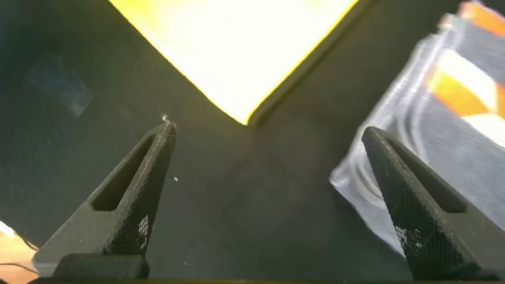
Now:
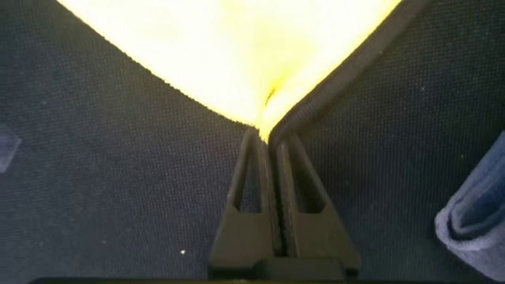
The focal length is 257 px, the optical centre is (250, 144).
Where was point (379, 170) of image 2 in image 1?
[298, 139]
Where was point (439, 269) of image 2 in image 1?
[334, 209]
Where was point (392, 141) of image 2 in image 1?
[307, 122]
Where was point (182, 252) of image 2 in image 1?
[175, 178]
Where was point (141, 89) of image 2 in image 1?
[166, 76]
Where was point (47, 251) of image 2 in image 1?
[92, 167]
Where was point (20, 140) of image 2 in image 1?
[92, 97]
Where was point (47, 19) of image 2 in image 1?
[122, 33]
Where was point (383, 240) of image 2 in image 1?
[299, 184]
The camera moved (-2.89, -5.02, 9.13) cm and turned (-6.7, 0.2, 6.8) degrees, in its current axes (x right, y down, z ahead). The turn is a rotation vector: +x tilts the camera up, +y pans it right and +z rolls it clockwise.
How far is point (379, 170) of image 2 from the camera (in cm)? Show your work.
In image 1: (298, 139)
Lens distortion: small
With the camera's turn undone = (298, 139) rotated by (6.7, -0.2, -6.8) degrees = (295, 103)
Disparity in x = 295 - 379 = -84 px
Pixels from centre = 295 - 250 = 45 px
Depth = (focal length × move right - pixels from centre × move ahead) / disparity = (257 × (-2.89) - 45 × 9.13) / (-84) = (-742.73 - 410.85) / (-84) = -1153.58 / (-84) = 13.7 cm
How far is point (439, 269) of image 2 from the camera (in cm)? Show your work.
In image 1: (334, 209)
Lens distortion: small
With the camera's turn undone = (334, 209) rotated by (6.7, -0.2, -6.8) degrees = (337, 168)
Disparity in x = 337 - 439 = -102 px
Pixels from centre = 337 - 250 = 87 px
Depth = (focal length × move right - pixels from centre × move ahead) / disparity = (257 × (-2.89) - 87 × 9.13) / (-102) = (-742.73 - 794.31) / (-102) = -1537.04 / (-102) = 15.1 cm
